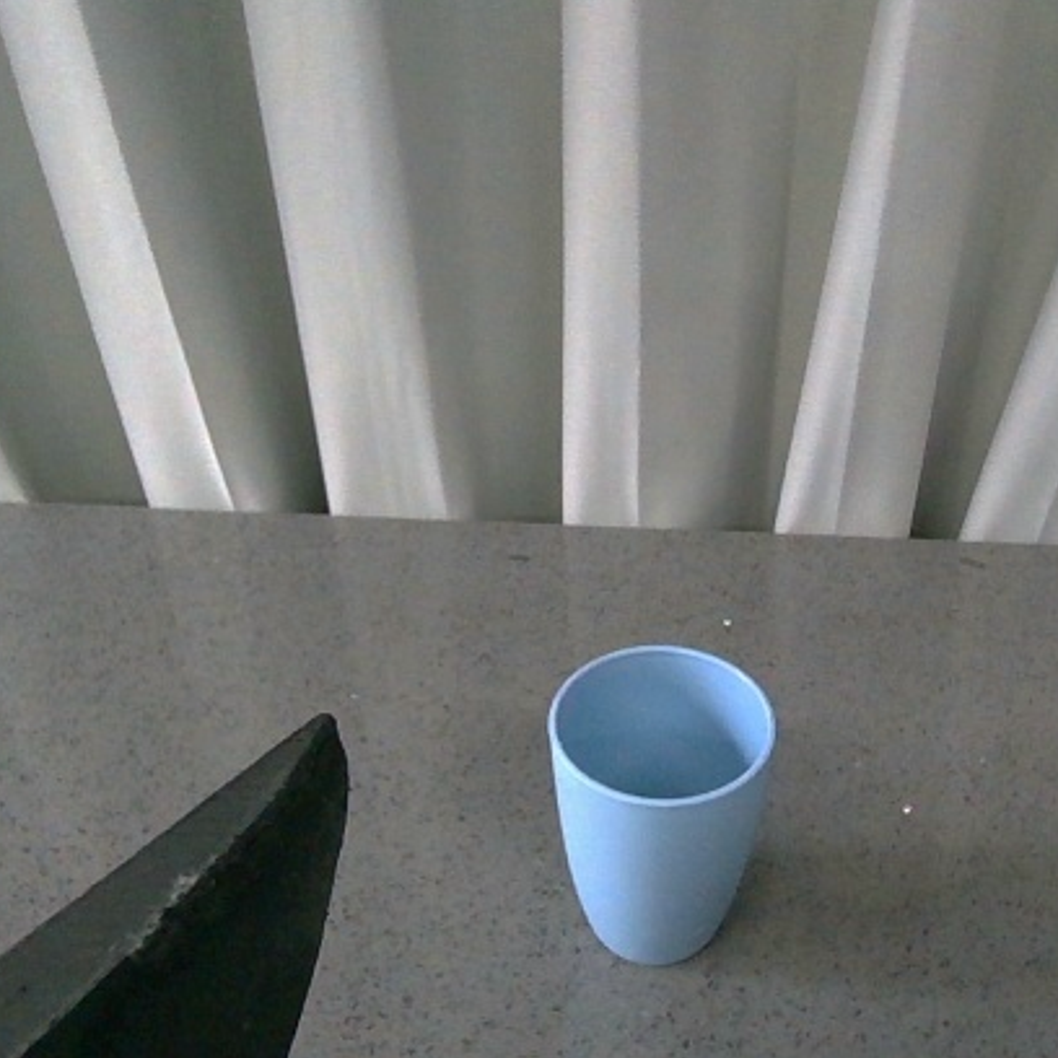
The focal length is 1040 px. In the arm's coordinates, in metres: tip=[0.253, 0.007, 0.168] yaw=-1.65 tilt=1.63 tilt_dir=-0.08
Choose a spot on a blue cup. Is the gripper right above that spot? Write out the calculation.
Blue cup: at (662, 729)
Where the gripper would land: below the image
Error right in the image ≈ -0.005 m
Error up in the image ≈ 0.243 m
Image right, in the arm's axes = (cos(yaw), sin(yaw)) = (cos(-1.65), sin(-1.65)) = (-0.079, -0.997)
Image up, in the arm's axes = (-sin(yaw), cos(yaw)) = (0.997, -0.079)
Move = error right × image right + error up × image up = -0.005 × (-0.079, -0.997) + 0.243 × (0.997, -0.079) = (0.243, -0.014) m
Target = tip + move = (0.253, 0.007) + (0.243, -0.014) = (0.496, -0.007) m
Distance to move = √(0.243² + (-0.014)²) = 0.243 m
Lined up (within 0.02 m)? 0.243 ≥ 0.02, so no
